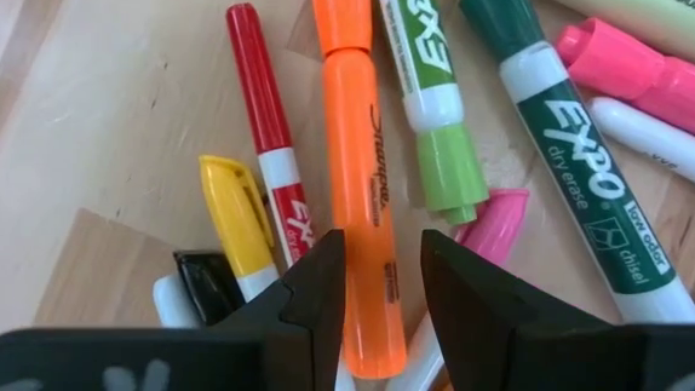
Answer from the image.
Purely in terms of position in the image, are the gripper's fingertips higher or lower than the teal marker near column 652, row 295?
higher

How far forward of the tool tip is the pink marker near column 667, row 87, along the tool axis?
1.9 cm

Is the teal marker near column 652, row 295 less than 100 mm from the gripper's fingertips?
yes

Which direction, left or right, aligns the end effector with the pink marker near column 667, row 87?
right

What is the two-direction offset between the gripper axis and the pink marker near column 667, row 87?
8.3 cm to the right, 4.0 cm up

